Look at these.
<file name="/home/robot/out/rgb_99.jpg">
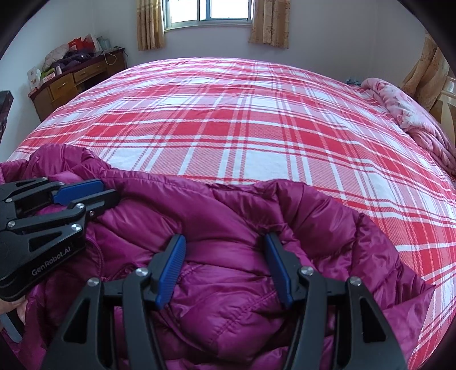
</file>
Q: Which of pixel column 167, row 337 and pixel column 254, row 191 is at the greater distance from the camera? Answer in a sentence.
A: The farther one is pixel column 254, row 191.
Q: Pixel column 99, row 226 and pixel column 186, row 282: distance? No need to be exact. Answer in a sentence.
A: It comes to 8 cm.
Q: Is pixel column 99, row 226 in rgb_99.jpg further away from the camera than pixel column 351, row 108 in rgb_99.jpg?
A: Nope.
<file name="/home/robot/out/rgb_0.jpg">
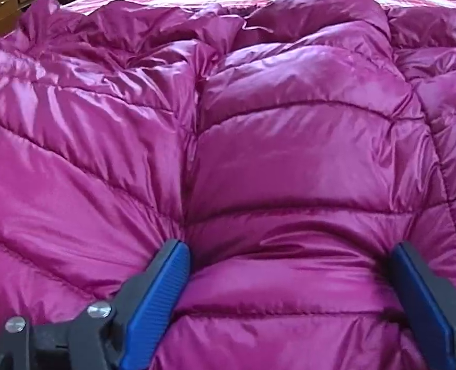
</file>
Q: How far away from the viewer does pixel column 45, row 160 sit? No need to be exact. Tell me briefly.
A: 13 cm from the camera.
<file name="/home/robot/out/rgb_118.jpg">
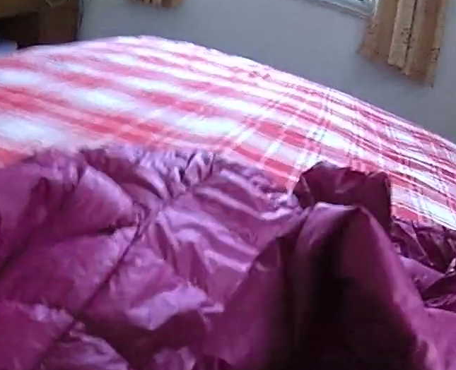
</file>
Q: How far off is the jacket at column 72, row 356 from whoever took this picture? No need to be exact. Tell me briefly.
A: 15 cm from the camera.
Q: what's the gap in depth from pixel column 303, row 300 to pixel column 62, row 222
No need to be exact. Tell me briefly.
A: Roughly 12 cm.
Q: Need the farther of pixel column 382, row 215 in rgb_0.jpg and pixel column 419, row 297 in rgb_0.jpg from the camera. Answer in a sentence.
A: Pixel column 382, row 215 in rgb_0.jpg is further.
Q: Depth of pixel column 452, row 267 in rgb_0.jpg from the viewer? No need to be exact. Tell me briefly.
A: Somewhere near 9 cm.
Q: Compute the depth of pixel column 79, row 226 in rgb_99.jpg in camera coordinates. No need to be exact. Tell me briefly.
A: 8 cm from the camera.
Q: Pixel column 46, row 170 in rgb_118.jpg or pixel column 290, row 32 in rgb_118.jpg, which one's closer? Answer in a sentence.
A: Pixel column 46, row 170 in rgb_118.jpg is closer.
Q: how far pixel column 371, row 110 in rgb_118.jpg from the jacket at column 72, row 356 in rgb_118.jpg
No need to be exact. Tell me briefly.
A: About 110 cm apart.
